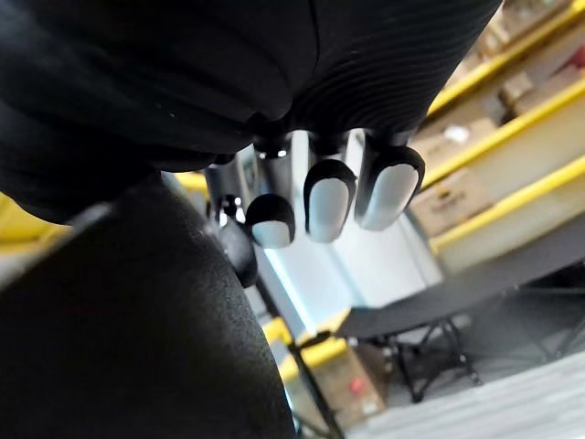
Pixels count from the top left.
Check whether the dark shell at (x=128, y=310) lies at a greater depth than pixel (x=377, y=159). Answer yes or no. no
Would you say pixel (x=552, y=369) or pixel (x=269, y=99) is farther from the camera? pixel (x=552, y=369)
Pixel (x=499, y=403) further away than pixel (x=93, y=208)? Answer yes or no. yes
